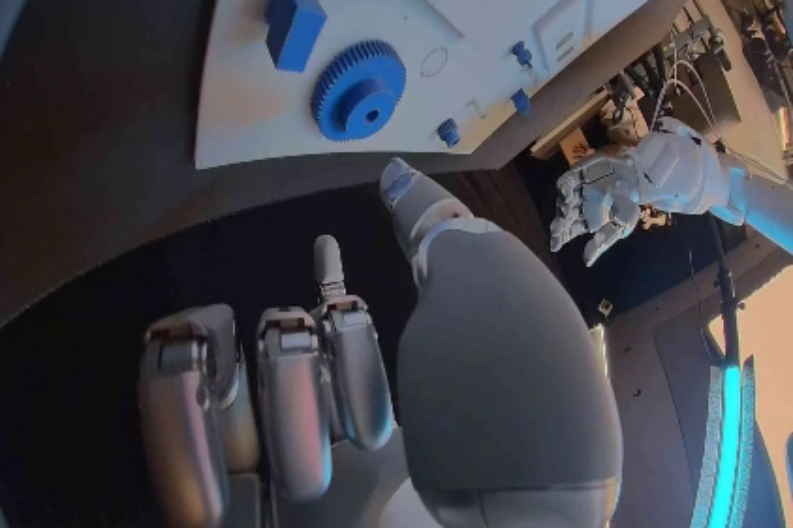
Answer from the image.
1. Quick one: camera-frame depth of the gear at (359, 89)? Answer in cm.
12.3 centimeters.
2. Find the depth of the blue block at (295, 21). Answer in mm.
63 millimeters.
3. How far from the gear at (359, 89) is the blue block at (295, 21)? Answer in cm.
6.3 centimeters.
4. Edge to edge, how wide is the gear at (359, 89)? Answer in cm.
5.5 centimeters.
